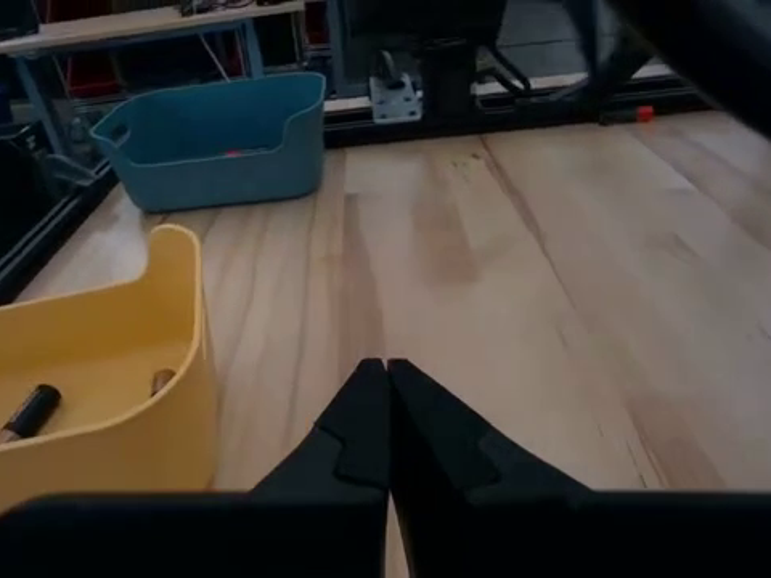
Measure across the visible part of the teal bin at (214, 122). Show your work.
True size ~ 18.3 cm
Edges: (108, 158), (321, 132)
Apparent size = sqrt((321 - 108)**2 + (158 - 132)**2) = 215 px
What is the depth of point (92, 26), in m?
2.612
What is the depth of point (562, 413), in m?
0.245
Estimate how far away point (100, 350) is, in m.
0.304
